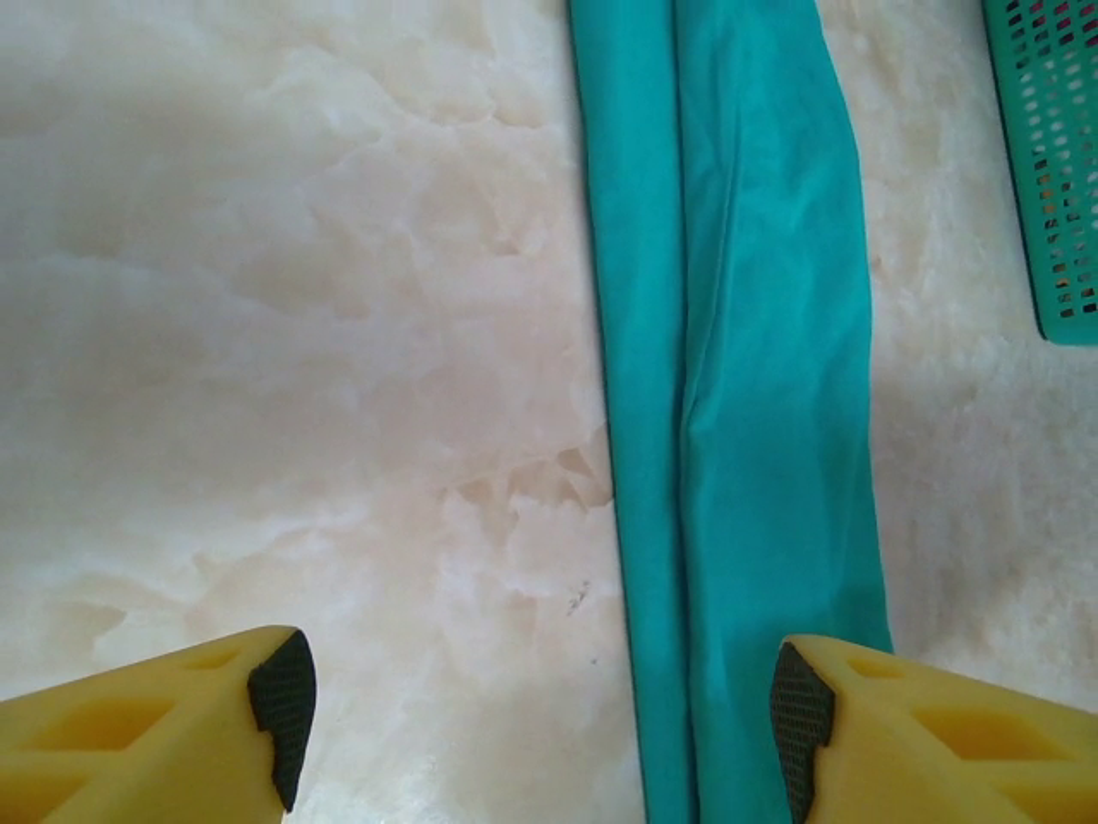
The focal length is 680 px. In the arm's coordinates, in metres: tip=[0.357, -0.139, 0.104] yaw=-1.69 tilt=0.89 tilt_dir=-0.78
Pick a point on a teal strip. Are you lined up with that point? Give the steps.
Teal strip: pixel (755, 395)
Where the gripper would land if lowered vertically: (318, 616)
Gap right in the image ~ 0.166 m
Gap up in the image ~ 0.078 m
Image right, in the arm's axes = (cos(yaw), sin(yaw)) = (cos(-1.69), sin(-1.69)) = (-0.119, -0.993)
Image up, in the arm's axes = (-sin(yaw), cos(yaw)) = (0.993, -0.119)
Move = gap right * image right + gap up * image up = 0.166 * (-0.119, -0.993) + 0.078 * (0.993, -0.119) = (0.058, -0.174) m
New position = tip + move = (0.357, -0.139) + (0.058, -0.174) = (0.415, -0.313) m
Distance to move = sqrt(0.058**2 + (-0.174)**2) = 0.183 m
Lined up (within 0.02 m)? 0.183 >= 0.02, so no
